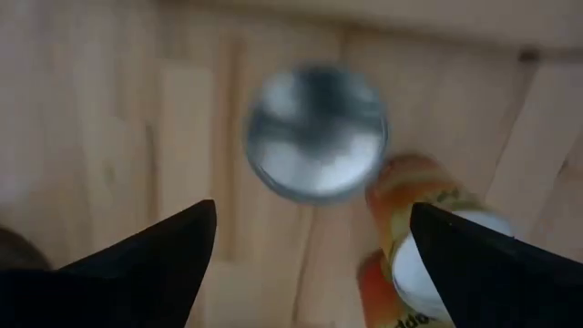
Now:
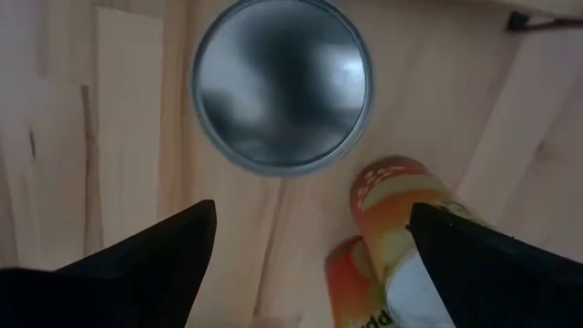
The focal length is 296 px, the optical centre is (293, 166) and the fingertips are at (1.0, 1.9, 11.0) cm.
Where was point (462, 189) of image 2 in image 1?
[488, 197]
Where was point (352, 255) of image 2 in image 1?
[381, 267]
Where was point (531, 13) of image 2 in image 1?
[539, 49]
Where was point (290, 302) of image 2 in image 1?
[323, 311]
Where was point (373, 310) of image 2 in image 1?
[401, 315]
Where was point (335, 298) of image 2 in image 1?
[367, 305]
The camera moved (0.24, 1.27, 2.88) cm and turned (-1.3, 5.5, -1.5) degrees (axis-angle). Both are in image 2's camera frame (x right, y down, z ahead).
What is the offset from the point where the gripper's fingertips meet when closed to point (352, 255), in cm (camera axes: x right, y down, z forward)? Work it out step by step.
Match in image 1: (381, 267)
Lens distortion: small
With the camera's turn undone = (381, 267) rotated by (1.3, -5.5, 1.5) degrees = (348, 259)
Disparity in x = 348 − 352 = -4 px, too small to triangulate
Depth by eye ≈ 22.2 cm
Right of the camera = (x − centre x) × depth / focal length = (352 − 293) × 22.2 / 296 = 4.4 cm
Down from the camera = (y − centre y) × depth / focal length = (255 − 166) × 22.2 / 296 = 6.7 cm
Offset = (right, down, depth) − fingertips = (4.4, 6.7, 22.2) − (1.0, 1.9, 11.0) = (3.4, 4.8, 11.2) cm
Would closing now pinch that exact spot? no
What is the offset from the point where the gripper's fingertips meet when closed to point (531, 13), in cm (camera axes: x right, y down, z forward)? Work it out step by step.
Match in image 1: (539, 49)
Lens distortion: small
With the camera's turn undone = (539, 49) rotated by (1.3, -5.5, 1.5) degrees = (499, 56)
Disparity in y = 56 − 13 = 43 px
Pixels from centre = 56 − 166 = -110 px
Depth = (focal length × move down − pixels from centre × move ahead) / disparity = (296 × 1.27 − (-110) × 2.88) / 43 = (375.92 − (-316.8)) / 43 = 692.72 / 43 = 16.1 cm
Right of the camera ≈ 13.1 cm
Down from the camera ≈ -8.5 cm
Offset = (right, down, depth) − fingertips = (13.1, -8.5, 16.1) − (1.0, 1.9, 11.0) = (12.1, -10.4, 5.1) cm
Would closing now pinch that exact spot? no
